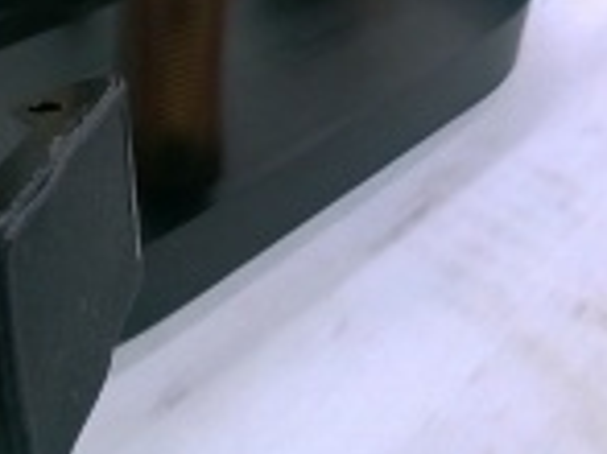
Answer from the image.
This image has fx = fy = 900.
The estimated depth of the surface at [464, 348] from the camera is 238 mm.
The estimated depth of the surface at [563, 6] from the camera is 365 mm.
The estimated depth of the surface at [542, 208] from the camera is 278 mm.
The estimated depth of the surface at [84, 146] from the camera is 91 mm.
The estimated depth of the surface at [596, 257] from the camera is 264 mm.
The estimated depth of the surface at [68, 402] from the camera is 88 mm.
